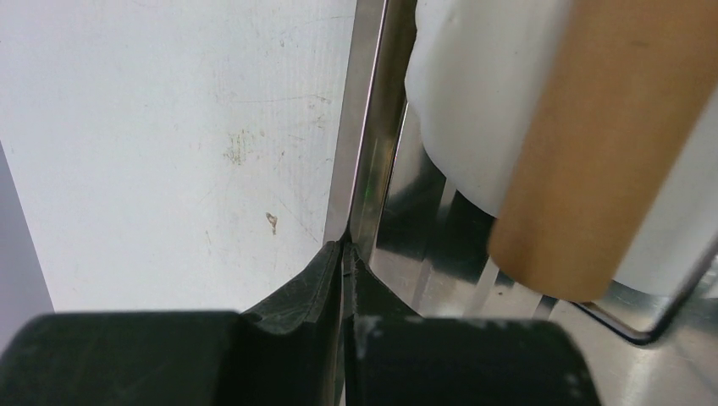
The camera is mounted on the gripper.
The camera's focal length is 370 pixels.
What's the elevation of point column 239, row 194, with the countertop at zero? Approximately 0 millimeters.
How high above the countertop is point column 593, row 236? Approximately 38 millimeters.
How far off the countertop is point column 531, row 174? Approximately 34 millimeters.
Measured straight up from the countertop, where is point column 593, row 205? Approximately 38 millimeters.
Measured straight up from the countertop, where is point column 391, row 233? Approximately 0 millimeters.
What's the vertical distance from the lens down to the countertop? Approximately 127 millimeters.
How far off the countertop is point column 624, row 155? Approximately 38 millimeters.
